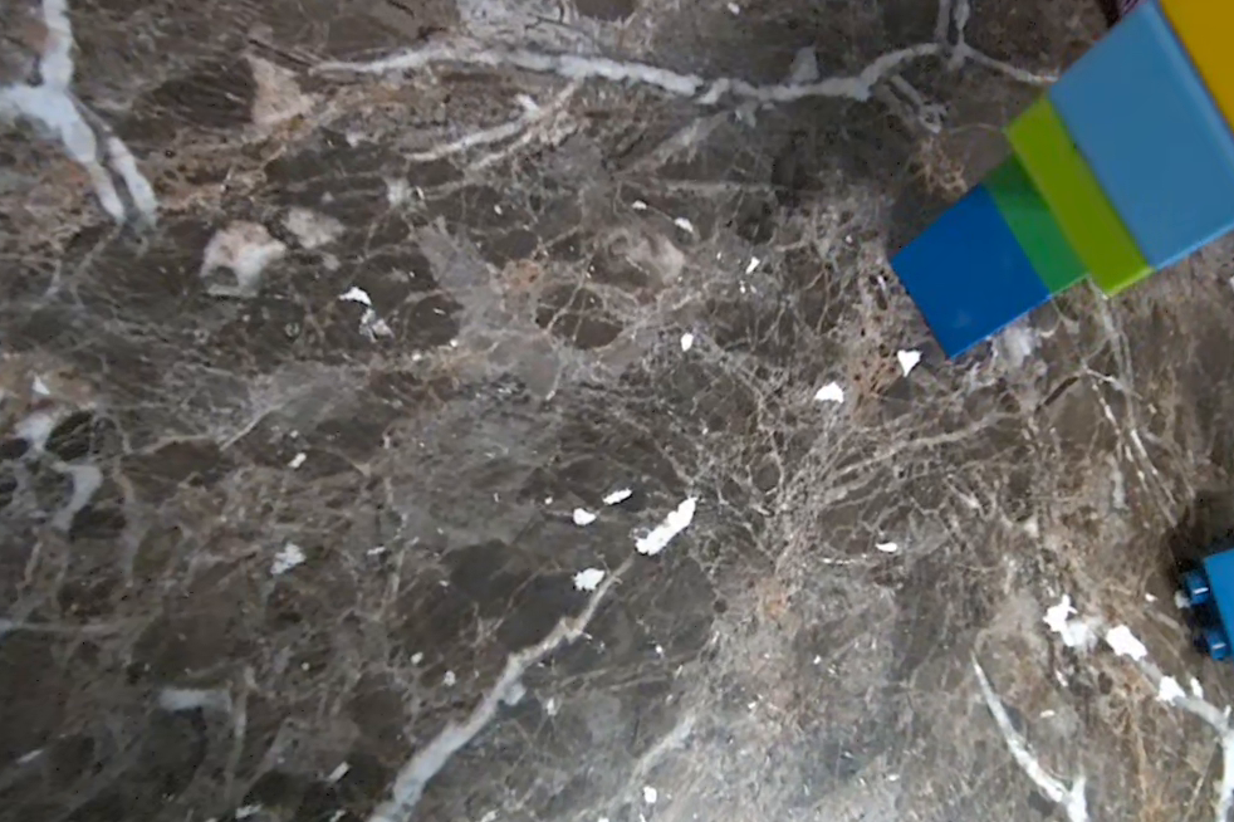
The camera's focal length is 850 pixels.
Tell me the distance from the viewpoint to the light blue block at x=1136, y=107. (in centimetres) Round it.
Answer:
Approximately 12 centimetres
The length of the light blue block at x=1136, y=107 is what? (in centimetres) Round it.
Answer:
Approximately 3 centimetres
